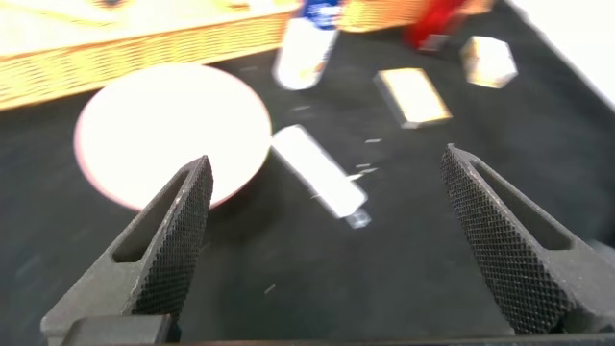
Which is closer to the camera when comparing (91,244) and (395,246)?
(91,244)

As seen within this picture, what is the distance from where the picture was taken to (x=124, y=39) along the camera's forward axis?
314 millimetres

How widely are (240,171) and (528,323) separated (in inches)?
9.80

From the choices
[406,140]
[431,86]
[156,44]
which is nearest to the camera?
[156,44]

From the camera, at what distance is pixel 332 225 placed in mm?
342

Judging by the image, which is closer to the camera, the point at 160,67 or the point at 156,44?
the point at 160,67

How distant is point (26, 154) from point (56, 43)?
10.8 centimetres

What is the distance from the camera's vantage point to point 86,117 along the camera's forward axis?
25.8 cm

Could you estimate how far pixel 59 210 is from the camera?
275mm

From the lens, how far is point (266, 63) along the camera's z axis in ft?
1.407

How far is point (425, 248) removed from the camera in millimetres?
361

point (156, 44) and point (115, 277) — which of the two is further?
point (156, 44)

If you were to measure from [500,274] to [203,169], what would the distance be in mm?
99

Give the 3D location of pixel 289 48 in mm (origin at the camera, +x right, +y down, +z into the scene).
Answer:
(-15, -154, 387)

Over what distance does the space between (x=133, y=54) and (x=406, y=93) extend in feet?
1.174

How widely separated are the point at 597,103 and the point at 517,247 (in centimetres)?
76.7

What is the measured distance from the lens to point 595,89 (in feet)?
2.078

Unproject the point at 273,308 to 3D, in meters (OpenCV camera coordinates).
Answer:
(-0.026, 0.126, 0.286)

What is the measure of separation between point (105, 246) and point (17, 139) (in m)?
0.141

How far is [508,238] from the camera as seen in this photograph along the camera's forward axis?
0.269 ft

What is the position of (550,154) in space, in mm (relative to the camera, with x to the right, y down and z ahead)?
(405, -29, 500)

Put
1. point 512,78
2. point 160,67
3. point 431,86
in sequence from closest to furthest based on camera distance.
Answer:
point 160,67
point 431,86
point 512,78

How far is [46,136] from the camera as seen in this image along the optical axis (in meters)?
0.304
